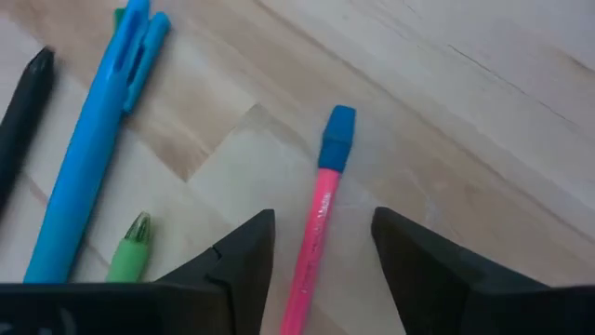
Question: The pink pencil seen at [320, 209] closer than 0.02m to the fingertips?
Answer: Yes

